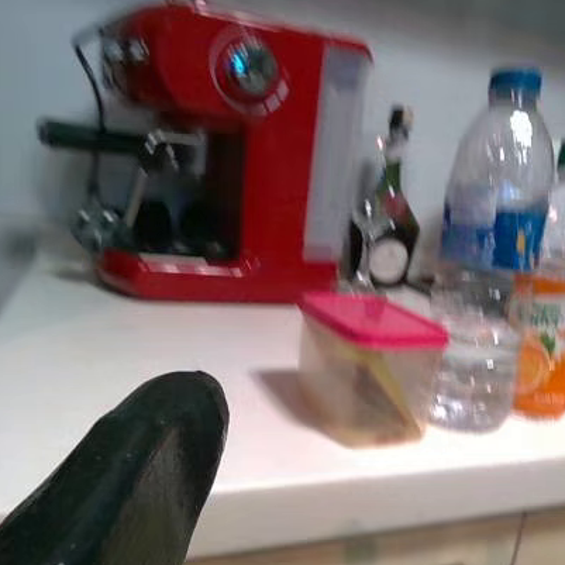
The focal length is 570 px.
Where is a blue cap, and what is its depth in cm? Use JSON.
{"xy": [526, 79], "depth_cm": 34.0}
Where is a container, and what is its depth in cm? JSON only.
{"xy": [369, 354], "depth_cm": 30.6}
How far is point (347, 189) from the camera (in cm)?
62.3
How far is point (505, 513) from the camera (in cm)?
35.7
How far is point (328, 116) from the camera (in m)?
0.580
